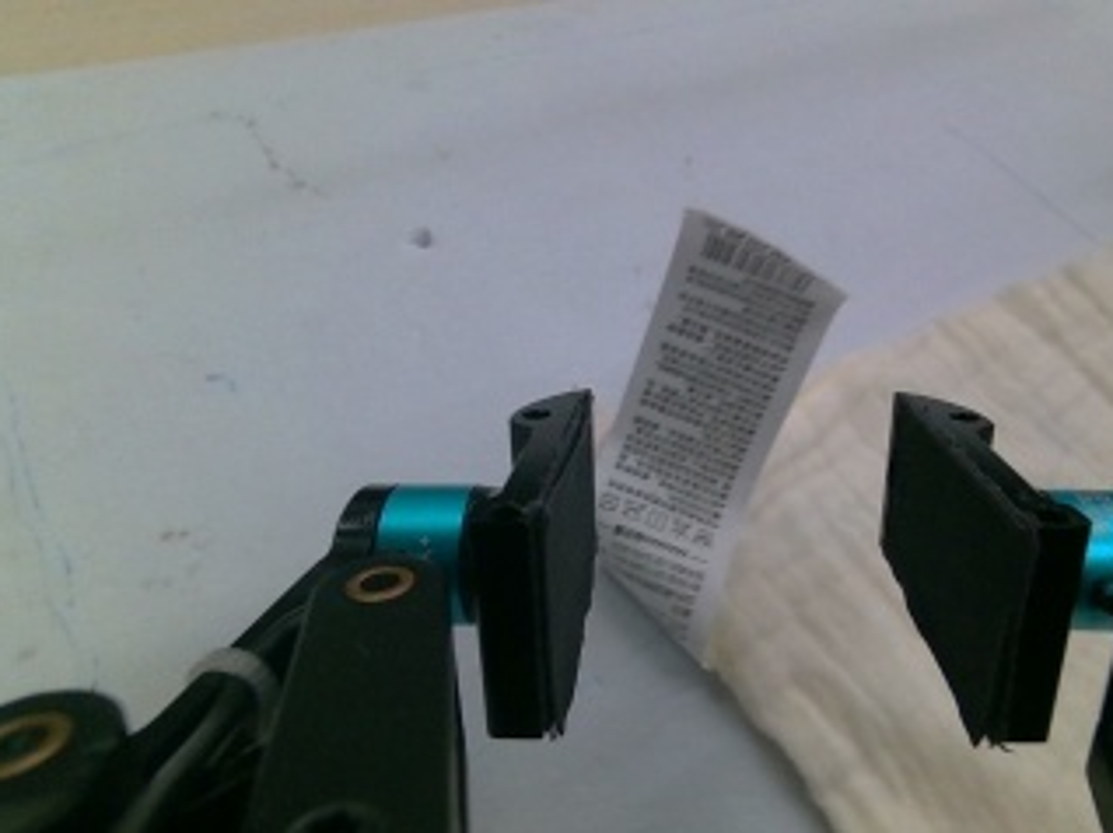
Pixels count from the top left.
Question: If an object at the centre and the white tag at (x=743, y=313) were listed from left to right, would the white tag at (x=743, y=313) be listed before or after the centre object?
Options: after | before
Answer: after

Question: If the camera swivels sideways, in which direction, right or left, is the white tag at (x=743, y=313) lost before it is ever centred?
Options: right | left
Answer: left

